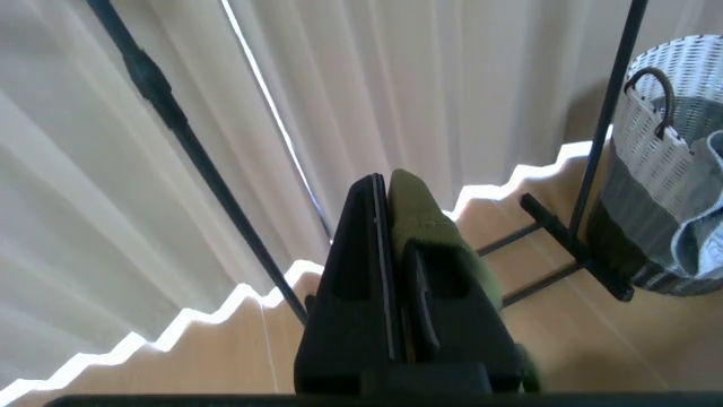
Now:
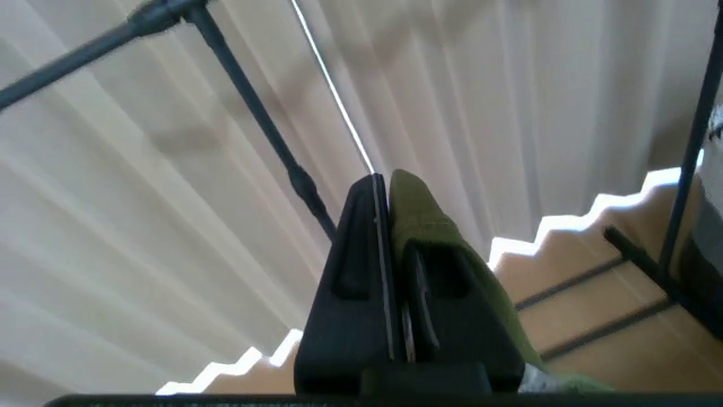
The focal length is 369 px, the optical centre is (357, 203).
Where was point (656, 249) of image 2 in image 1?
[568, 216]
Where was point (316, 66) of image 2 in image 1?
out of view
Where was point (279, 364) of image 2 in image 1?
[166, 349]
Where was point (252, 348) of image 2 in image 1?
[132, 333]
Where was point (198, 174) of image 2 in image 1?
[23, 87]
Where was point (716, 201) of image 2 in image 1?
[624, 156]
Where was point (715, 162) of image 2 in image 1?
[625, 115]
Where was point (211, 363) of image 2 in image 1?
[78, 353]
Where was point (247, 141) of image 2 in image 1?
[97, 47]
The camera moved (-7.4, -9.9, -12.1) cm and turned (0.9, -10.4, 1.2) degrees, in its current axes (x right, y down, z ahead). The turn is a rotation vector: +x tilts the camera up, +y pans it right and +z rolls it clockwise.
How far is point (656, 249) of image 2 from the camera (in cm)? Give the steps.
In image 1: (568, 216)
Lens distortion: small
Corrected for the turn = (568, 216) rotated by (-0.9, 10.4, -1.2) degrees = (669, 218)
Shift in y = 218 - 249 = -31 px
Pixels from centre = 218 - 203 = 15 px
Depth = (focal length * move down - pixels from centre * move ahead) / shift = (369 * (-9.9) - 15 * (-12.1)) / (-31) = (-3653.1 - (-181.5)) / (-31) = -3471.6 / (-31) = 112.0 cm
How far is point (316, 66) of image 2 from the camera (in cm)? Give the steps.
In image 1: out of view, so can't triangulate
Depth: about 69.5 cm
